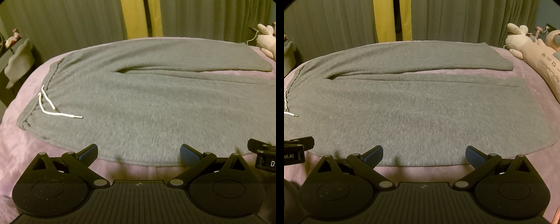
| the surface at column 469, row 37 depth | 101.0 centimeters |
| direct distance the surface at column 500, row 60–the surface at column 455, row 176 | 45.1 centimeters |
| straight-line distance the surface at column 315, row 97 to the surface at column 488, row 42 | 137.5 centimeters |
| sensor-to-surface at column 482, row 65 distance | 36.7 centimeters |
